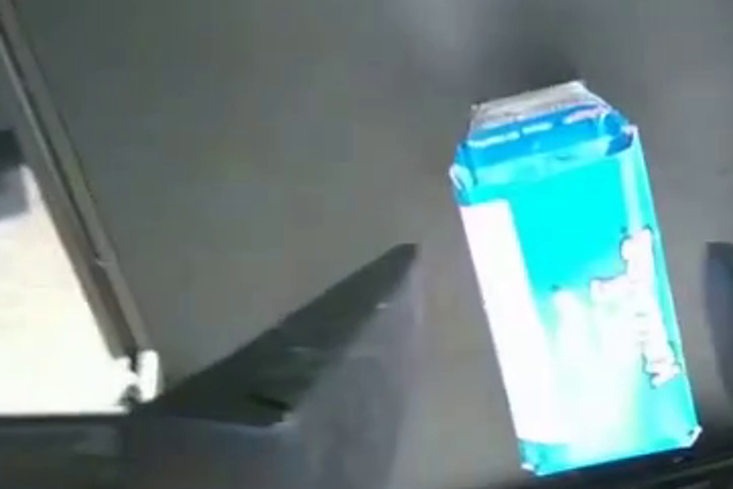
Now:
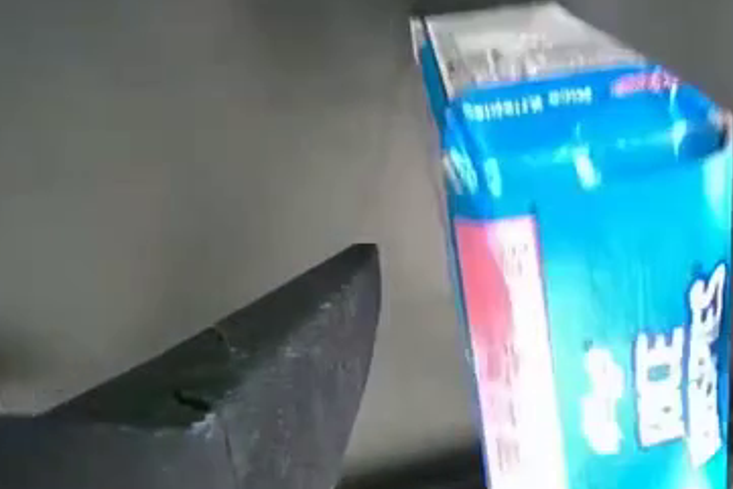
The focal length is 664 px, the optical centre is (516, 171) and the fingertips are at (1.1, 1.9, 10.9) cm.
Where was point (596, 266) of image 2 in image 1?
[553, 232]
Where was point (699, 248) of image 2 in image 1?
[624, 216]
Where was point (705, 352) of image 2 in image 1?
[644, 293]
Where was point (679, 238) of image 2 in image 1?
[608, 209]
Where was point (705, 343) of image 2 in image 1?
[643, 287]
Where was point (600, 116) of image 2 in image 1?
[552, 136]
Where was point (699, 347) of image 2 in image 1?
[638, 290]
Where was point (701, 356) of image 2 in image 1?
[642, 296]
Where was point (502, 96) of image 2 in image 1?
[495, 132]
